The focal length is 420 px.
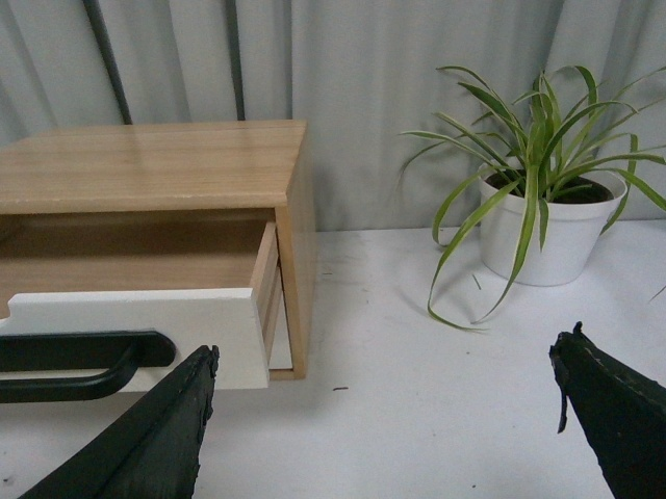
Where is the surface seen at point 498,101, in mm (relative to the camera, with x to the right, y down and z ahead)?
(231, -214, 575)

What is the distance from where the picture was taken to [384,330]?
50.3 cm

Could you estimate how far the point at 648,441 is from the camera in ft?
0.243

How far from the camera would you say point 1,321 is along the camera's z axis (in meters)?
0.243

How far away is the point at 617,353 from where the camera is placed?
45.4cm

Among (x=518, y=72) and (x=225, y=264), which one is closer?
(x=225, y=264)

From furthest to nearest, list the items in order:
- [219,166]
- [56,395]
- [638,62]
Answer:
[638,62], [219,166], [56,395]

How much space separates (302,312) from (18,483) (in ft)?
0.916

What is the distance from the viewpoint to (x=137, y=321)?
0.243 metres

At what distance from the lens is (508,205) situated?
0.521 metres

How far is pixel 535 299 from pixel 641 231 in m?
0.308

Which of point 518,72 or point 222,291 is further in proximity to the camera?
point 518,72

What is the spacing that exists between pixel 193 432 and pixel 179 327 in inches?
6.60

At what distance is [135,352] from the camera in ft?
0.811

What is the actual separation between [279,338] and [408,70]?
410mm

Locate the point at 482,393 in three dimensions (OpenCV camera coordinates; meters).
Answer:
(0.150, 0.141, 0.416)

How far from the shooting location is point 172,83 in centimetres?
58.2

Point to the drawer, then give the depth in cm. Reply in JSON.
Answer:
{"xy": [136, 326], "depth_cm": 24.5}
